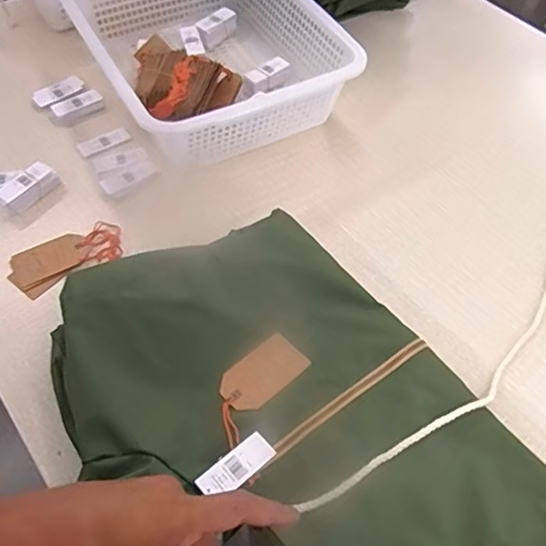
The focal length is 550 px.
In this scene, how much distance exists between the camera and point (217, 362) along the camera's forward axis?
623 mm

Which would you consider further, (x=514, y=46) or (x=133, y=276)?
(x=514, y=46)

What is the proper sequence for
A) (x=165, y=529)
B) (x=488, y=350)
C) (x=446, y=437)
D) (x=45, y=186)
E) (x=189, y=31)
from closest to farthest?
1. (x=165, y=529)
2. (x=446, y=437)
3. (x=488, y=350)
4. (x=45, y=186)
5. (x=189, y=31)

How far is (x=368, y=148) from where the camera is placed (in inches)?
36.03

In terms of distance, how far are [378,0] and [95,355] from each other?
910mm

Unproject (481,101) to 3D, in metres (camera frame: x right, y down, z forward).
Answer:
(0.414, -0.340, 1.093)

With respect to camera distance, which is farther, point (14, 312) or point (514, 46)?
point (514, 46)

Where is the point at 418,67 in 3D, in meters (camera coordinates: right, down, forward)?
(0.297, -0.421, 1.127)

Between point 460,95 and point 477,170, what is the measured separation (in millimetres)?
263

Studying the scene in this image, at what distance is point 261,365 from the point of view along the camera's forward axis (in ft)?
2.056

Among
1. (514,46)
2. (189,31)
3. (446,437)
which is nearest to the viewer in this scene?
(446,437)

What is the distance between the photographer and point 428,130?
966mm

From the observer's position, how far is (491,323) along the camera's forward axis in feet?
2.390

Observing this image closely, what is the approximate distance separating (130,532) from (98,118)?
0.759 metres

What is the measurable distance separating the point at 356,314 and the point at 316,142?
36.7cm

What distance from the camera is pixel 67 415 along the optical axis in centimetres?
56.8

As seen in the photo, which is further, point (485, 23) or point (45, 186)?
point (485, 23)

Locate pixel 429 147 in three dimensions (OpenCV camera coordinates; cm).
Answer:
(26.6, -21.4, 93.6)

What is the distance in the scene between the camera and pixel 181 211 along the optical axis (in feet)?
2.684

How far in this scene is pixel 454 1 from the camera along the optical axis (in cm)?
123.9

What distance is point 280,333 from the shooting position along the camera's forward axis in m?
0.645

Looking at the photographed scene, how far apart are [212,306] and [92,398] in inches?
6.53

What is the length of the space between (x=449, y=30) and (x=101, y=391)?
3.478 ft
